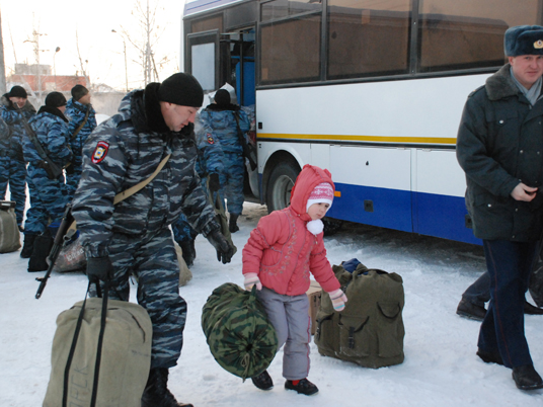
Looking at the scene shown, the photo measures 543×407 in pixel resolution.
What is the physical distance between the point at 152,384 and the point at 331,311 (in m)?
1.22

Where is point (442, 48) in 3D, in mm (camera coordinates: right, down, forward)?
(1539, -1402, 5185)

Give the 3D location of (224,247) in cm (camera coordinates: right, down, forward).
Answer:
(-25, 23, 301)

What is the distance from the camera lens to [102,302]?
7.99 ft

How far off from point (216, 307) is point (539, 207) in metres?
1.80

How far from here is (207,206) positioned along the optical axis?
3.08 meters

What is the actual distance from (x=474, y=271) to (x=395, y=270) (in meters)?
0.74

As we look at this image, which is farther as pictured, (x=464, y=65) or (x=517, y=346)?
(x=464, y=65)

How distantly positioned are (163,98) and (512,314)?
217cm

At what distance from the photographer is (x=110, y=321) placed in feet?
7.82

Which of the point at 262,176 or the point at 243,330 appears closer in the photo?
the point at 243,330

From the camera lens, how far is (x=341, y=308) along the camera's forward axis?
3.10m

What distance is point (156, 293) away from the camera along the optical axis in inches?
112

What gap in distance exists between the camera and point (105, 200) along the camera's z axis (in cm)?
257

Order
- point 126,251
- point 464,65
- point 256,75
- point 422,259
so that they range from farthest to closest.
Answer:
point 256,75 → point 422,259 → point 464,65 → point 126,251

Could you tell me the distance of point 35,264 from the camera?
5785 millimetres

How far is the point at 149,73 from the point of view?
28292 mm

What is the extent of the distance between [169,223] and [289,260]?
641 mm

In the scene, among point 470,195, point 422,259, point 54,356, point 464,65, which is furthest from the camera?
point 422,259

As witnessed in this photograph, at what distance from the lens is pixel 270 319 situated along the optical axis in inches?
118

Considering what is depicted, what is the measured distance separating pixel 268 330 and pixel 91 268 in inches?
35.2

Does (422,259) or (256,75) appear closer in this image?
(422,259)

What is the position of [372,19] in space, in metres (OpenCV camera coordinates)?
(1.03, -1.87, 5.86)
